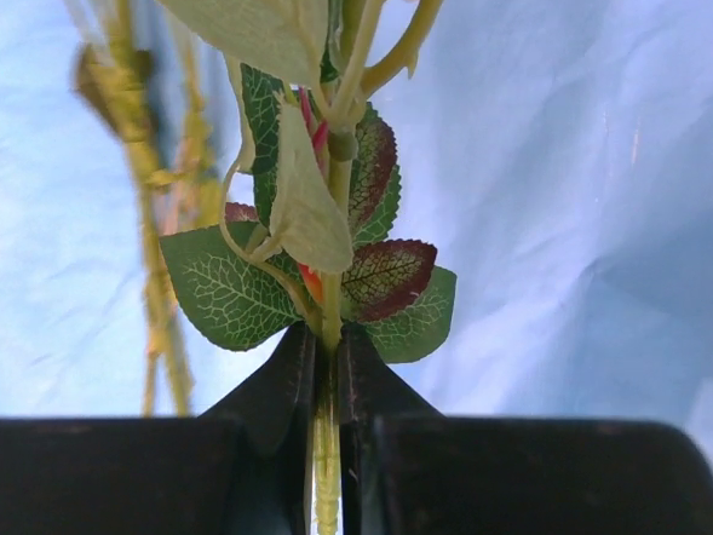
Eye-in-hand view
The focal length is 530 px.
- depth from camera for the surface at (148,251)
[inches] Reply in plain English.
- Looking through the camera, the surface at (148,251) is about 9.3 in away.
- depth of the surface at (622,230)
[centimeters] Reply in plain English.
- The surface at (622,230) lies at roughly 18.8 cm from the camera.
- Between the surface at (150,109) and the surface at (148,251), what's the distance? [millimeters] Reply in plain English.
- A string stretched from the surface at (150,109) to the surface at (148,251) would measure 64 mm.
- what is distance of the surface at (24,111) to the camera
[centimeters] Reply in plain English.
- The camera sees the surface at (24,111) at a depth of 22.4 cm.
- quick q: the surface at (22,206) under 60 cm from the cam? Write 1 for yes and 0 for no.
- 1
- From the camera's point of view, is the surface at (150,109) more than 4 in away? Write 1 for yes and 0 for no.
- 1
